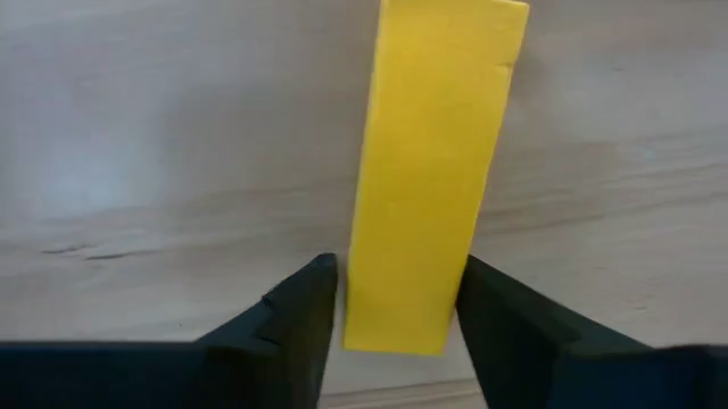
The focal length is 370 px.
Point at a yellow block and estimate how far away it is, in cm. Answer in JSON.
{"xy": [448, 43], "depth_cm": 7.1}
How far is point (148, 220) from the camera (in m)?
0.100
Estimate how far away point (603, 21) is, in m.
0.084
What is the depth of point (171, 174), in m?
0.095
